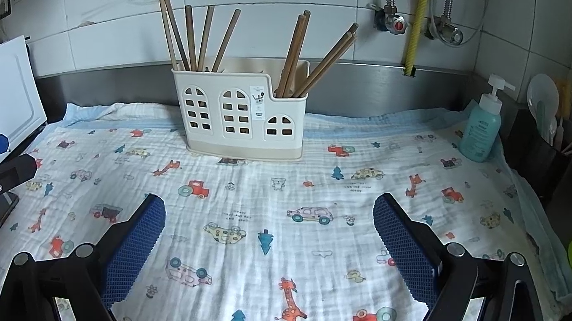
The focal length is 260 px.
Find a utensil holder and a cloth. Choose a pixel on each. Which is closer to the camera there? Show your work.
Utensil holder: pixel (231, 114), depth ≈ 36.9 cm
Cloth: pixel (269, 277), depth ≈ 23.2 cm
Depths: 23.2 < 36.9
Closer: cloth
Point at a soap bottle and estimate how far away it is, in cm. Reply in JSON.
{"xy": [484, 123], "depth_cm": 34.1}
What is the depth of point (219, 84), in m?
0.35
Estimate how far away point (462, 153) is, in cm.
39.0
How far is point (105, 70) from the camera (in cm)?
49.7
